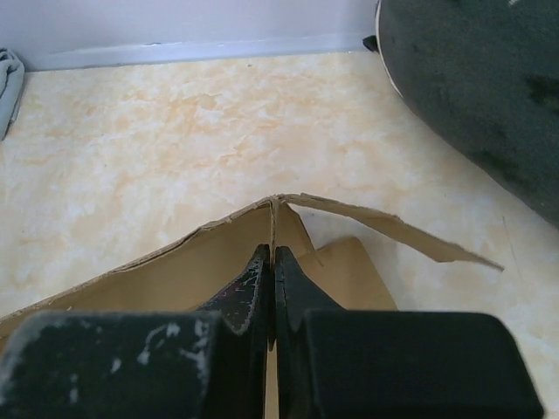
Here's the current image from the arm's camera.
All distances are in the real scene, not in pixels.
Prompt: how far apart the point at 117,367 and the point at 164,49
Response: 61.2 cm.

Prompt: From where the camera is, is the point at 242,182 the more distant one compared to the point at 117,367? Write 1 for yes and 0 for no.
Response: 1

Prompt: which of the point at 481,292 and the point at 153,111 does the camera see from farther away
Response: The point at 153,111.

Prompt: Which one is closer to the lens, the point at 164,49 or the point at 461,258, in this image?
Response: The point at 461,258.

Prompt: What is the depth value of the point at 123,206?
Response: 44.8 cm.

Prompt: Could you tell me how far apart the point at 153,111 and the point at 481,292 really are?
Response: 47.6 cm.

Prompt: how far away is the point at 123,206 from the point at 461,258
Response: 40.3 cm.

